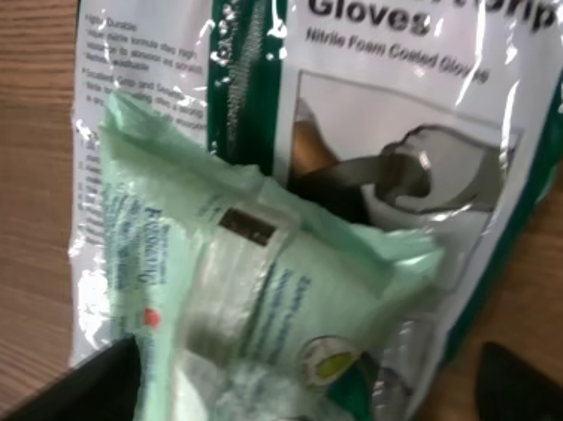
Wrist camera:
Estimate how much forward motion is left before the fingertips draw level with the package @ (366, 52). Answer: Around 3.5 centimetres.
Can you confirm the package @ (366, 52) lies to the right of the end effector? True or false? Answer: True.
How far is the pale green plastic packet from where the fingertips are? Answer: Around 1.8 centimetres.
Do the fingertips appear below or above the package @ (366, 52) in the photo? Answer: Below.
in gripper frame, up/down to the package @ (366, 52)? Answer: 5.4 centimetres up.
